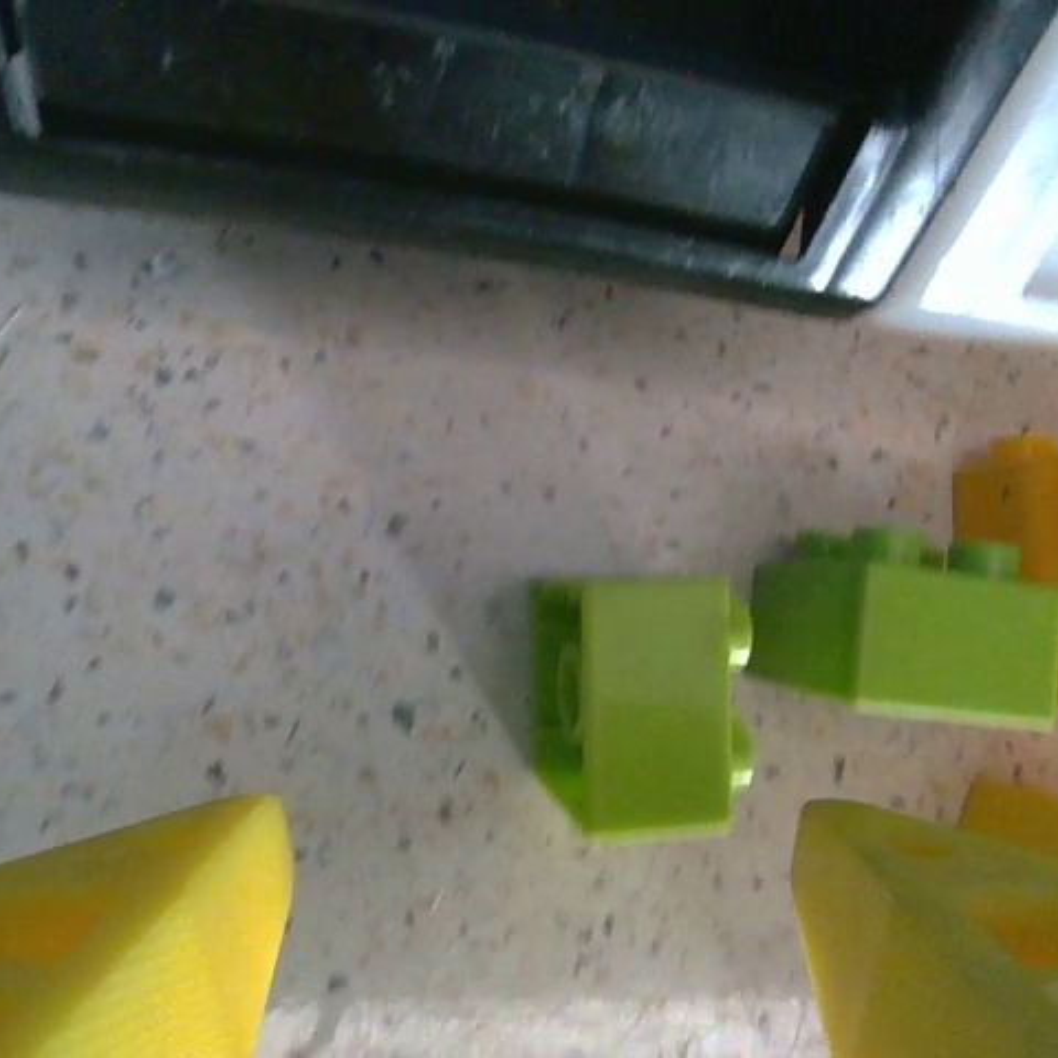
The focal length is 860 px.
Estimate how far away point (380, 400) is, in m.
0.131
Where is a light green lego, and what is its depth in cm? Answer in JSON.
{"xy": [644, 750], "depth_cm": 10.4}
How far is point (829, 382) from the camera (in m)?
0.146
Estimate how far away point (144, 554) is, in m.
0.123
